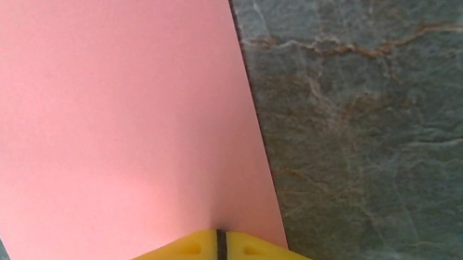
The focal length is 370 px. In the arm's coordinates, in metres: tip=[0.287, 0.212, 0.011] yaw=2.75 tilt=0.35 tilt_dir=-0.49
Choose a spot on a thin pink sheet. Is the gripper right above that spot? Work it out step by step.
Thin pink sheet: at (87, 80)
Where the gripper would land: (227, 246)
Error right in the picture ~ -0.036 m
Error up in the picture ~ 0.042 m
Picture right, in the arm's axes = (cos(yaw), sin(yaw)) = (cos(2.75), sin(2.75)) = (-0.924, 0.382)
Picture up, in the arm's axes = (-sin(yaw), cos(yaw)) = (-0.382, -0.924)
Move = error right * picture right + error up * picture up = -0.036 * (-0.924, 0.382) + 0.042 * (-0.382, -0.924) = (0.017, -0.053) m
New position = tip + move = (0.287, 0.212) + (0.017, -0.053) = (0.304, 0.159) m
Length of the move = sqrt(0.017**2 + (-0.053)**2) = 0.056 m
Lined up (within 0.02 m)? 0.056 >= 0.02, so no
